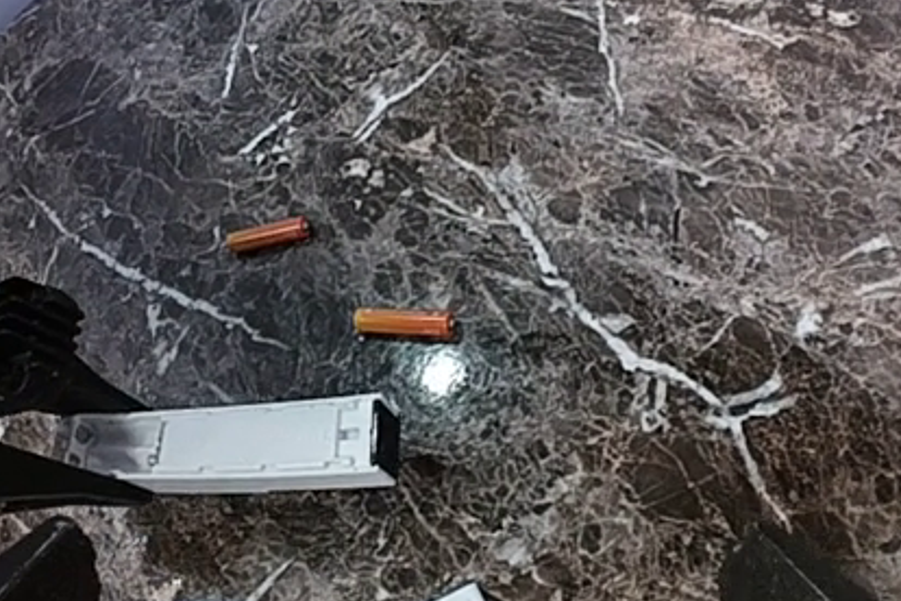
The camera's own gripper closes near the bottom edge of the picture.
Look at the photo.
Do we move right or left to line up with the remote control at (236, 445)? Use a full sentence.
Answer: Relative to my fingers, the remote control at (236, 445) is on my left.
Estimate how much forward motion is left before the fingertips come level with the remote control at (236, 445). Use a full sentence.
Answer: Projected onto the approach axis, the distance from the fingertips to the remote control at (236, 445) comes to 13 cm.
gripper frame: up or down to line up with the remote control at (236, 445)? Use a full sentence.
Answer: To aim directly at the remote control at (236, 445), the end effector must shift, in its own frame, down.
